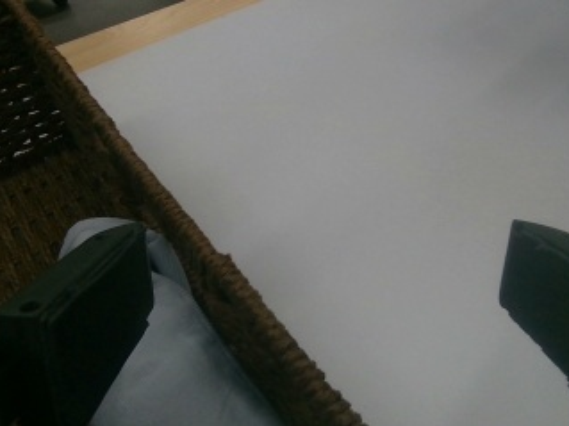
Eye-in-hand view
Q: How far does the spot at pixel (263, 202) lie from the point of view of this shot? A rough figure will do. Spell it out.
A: Thirty centimetres
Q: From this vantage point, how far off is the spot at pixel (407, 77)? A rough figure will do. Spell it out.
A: Forty centimetres
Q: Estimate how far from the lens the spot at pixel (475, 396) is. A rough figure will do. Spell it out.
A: Twenty-two centimetres
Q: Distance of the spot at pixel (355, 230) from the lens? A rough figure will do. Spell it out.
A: Twenty-eight centimetres
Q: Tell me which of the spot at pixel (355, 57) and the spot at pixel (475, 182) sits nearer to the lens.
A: The spot at pixel (475, 182)
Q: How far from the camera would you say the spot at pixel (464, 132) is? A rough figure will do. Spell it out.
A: Thirty-five centimetres
